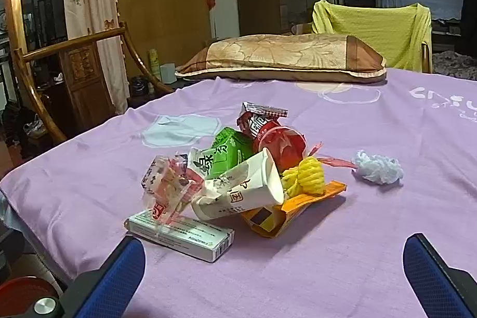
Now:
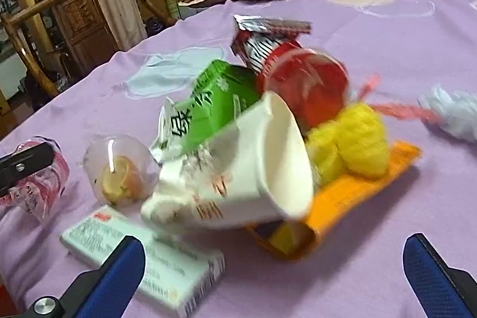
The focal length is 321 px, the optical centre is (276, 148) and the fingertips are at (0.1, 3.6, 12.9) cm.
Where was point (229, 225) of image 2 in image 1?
[244, 209]
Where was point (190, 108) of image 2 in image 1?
[213, 154]
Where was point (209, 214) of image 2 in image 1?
[236, 199]
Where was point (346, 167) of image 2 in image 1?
[301, 189]
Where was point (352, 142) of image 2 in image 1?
[305, 176]
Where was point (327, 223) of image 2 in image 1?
[291, 210]
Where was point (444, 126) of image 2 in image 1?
[363, 174]
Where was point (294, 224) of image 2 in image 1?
[276, 212]
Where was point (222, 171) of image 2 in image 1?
[243, 180]
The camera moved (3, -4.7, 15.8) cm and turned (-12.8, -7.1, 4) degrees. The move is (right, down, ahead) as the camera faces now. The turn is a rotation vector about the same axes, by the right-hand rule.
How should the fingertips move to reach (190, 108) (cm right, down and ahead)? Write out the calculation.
Same point in image 1: (213, 154)
Lens distortion: small
Without the rotation = (213, 154) rotated by (12.8, 7.1, -4) degrees = (251, 85)
Disparity in x = 251 - 190 = 61 px
Pixels from centre = 251 - 276 = -25 px
Depth = (focal length × move right - pixels from centre × move ahead) / disparity = (321 × 3 - (-25) × 15.8) / 61 = (963 - (-395)) / 61 = 1358 / 61 = 22.3 cm
Right of the camera ≈ -6.2 cm
Down from the camera ≈ -2.9 cm
Offset = (right, down, depth) - fingertips = (-6.2, -2.9, 22.3) - (0.1, 3.6, 12.9) = (-6.3, -6.5, 9.4) cm
Between the fingers? no
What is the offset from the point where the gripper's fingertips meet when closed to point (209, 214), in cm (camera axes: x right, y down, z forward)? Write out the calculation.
Same point in image 1: (236, 199)
Lens distortion: small
Without the rotation = (236, 199) rotated by (12.8, 7.1, -4) degrees = (277, 128)
Disparity in y = 128 - 214 = -86 px
Pixels from centre = 128 - 148 = -20 px
Depth = (focal length × move down - pixels from centre × move ahead) / disparity = (321 × (-4.7) - (-20) × 15.8) / (-86) = (-1508.7 - (-316)) / (-86) = -1192.7 / (-86) = 13.9 cm
Right of the camera = (x - centre x) × depth / focal length = (209 - 276) × 13.9 / 321 = -2.9 cm
Down from the camera = (y - centre y) × depth / focal length = (214 - 148) × 13.9 / 321 = 2.9 cm
Offset = (right, down, depth) - fingertips = (-2.9, 2.9, 13.9) - (0.1, 3.6, 12.9) = (-3.0, -0.7, 1.0) cm
Between the fingers? maybe
